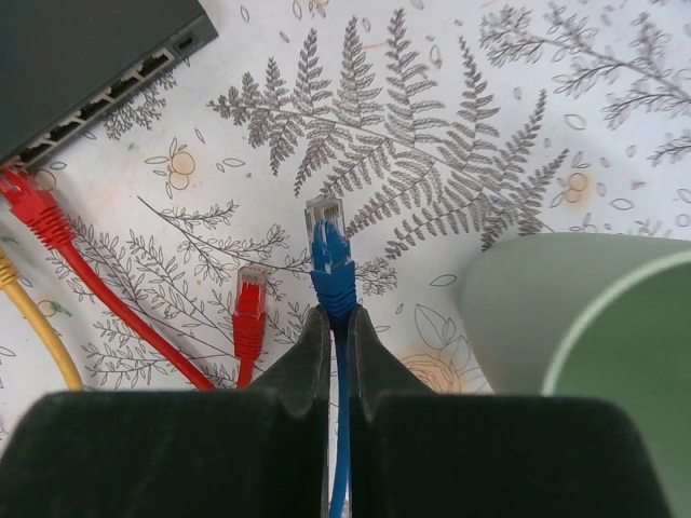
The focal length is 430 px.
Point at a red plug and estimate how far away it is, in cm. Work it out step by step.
Pixel: (251, 299)
Edge pixels: (233, 325), (263, 329)
Size in pixels = √((263 - 233)² + (329 - 325)²) = 30 px
Physical size ≈ 1.3 cm
Distance from the camera = focal length · physical size / size in pixels = 430 · 1.3 / 30 = 18.6 cm
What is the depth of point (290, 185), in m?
0.188
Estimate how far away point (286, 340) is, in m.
0.202
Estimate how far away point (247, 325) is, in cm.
18.8
